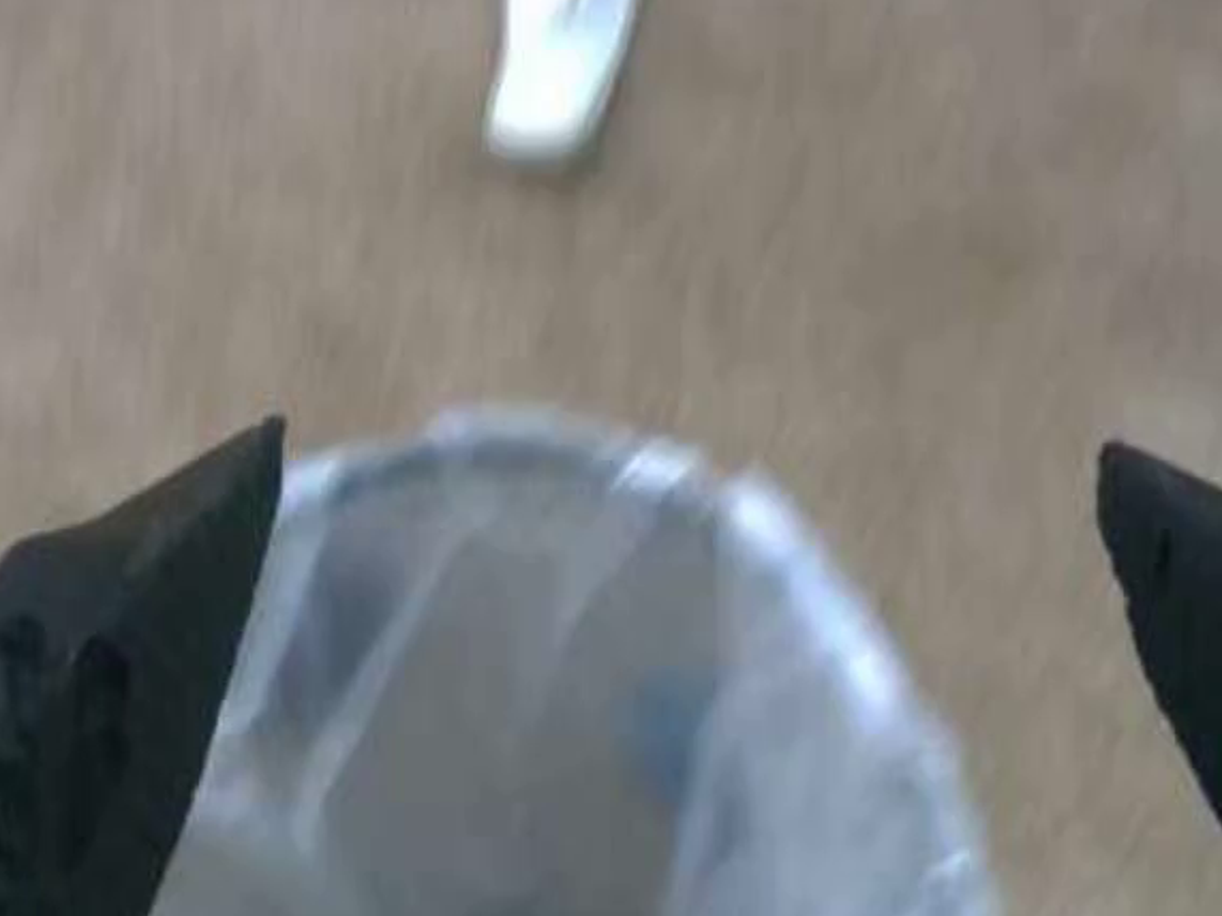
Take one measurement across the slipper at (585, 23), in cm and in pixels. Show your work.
True span ≈ 10.0 cm
Edge pixels: (505, 12), (632, 30)
Apparent span = √((632 - 505)² + (30 - 12)²) = 128 px
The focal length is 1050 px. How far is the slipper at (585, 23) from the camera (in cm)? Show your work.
Distance from the camera = focal length · true span / apparent span = 1050 · 10.0 / 128 = 82.0 cm
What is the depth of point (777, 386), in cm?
67.0
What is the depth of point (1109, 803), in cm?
56.0
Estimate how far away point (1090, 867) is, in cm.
54.3
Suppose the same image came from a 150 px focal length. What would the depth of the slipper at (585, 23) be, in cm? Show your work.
Distance from the camera = focal length · true span / apparent span = 150 · 10.0 / 128 = 11.7 cm
